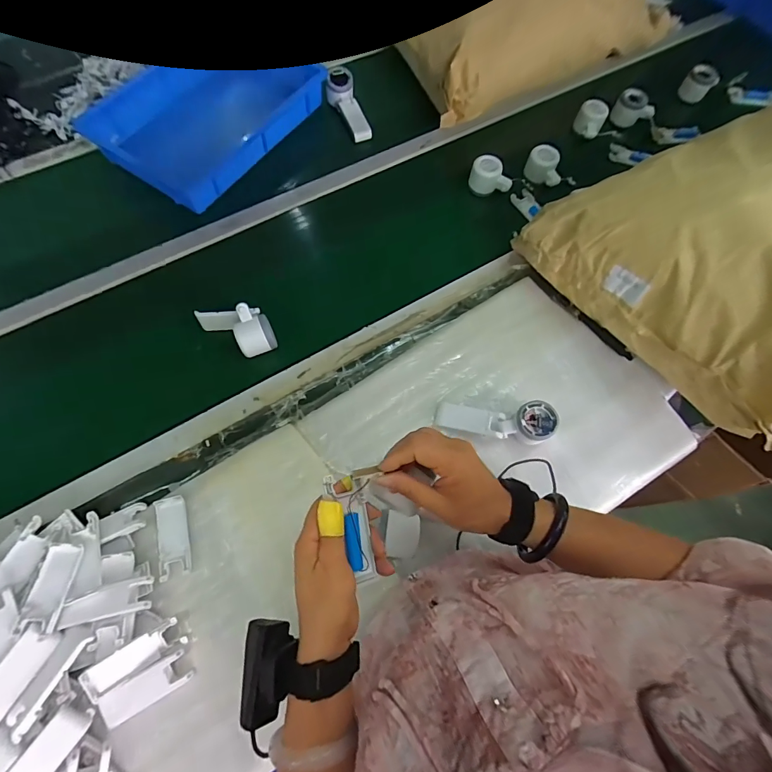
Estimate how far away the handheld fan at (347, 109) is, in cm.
84.8
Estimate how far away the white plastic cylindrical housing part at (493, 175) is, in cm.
77.8
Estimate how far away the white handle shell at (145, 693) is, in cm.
47.2
